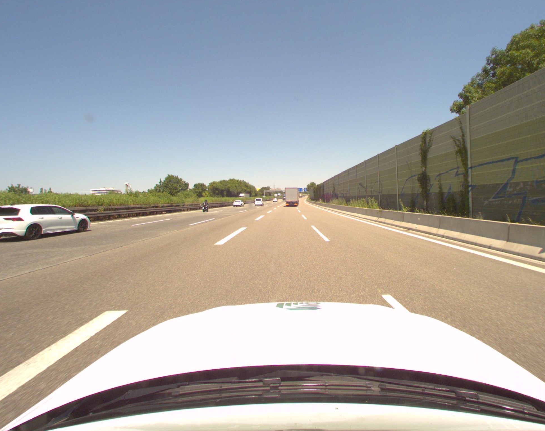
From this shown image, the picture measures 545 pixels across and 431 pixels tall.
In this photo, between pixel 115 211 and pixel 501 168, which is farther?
pixel 115 211

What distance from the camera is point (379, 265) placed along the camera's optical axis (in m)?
6.12

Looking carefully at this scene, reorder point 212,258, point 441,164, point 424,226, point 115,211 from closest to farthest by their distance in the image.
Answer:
point 212,258 < point 424,226 < point 441,164 < point 115,211

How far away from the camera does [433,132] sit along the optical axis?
14252 mm

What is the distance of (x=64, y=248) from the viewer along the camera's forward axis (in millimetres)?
9788

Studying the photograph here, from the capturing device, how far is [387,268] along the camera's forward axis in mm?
5760

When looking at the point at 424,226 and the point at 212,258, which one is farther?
the point at 424,226

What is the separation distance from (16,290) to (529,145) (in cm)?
1410

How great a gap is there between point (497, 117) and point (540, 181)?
3114mm

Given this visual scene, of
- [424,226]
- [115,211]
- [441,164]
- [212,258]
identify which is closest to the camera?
[212,258]

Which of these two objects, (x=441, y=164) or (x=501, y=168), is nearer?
(x=501, y=168)

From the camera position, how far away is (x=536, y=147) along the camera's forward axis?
8.19 meters

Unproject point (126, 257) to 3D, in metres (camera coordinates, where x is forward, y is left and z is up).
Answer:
(8.02, 3.99, -1.12)

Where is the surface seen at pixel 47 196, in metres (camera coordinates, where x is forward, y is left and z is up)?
(19.46, 14.88, 1.34)

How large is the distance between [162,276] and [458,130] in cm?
1381

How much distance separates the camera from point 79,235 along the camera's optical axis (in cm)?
1320

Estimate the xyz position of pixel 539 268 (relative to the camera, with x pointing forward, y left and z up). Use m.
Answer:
(5.49, -5.78, -1.13)

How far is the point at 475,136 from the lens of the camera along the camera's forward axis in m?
11.0

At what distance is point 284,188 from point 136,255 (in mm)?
47910

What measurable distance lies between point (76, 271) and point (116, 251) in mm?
2520

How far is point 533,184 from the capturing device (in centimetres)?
840

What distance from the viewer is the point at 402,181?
61.1 feet

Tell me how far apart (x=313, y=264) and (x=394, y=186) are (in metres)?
16.2
